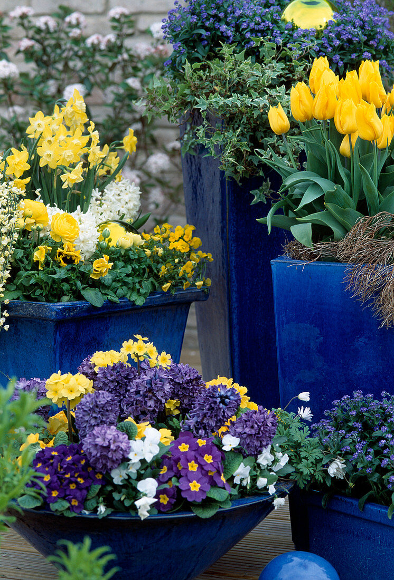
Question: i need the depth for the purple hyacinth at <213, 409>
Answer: around 4.1 feet

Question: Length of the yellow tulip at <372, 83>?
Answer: around 0.2 feet

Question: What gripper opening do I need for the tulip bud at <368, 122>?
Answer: around 0.1 feet

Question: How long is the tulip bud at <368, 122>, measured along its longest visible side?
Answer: around 0.2 feet

